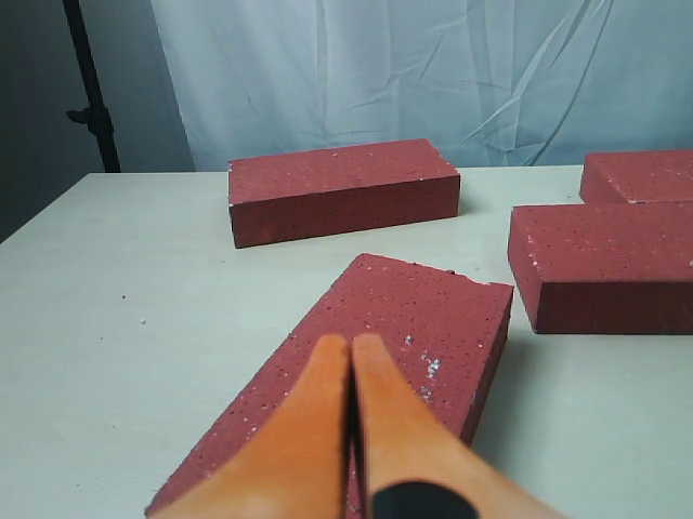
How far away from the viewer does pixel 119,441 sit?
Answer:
33.9 cm
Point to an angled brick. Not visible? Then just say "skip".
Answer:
433,314
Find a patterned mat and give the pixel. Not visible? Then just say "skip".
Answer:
skip
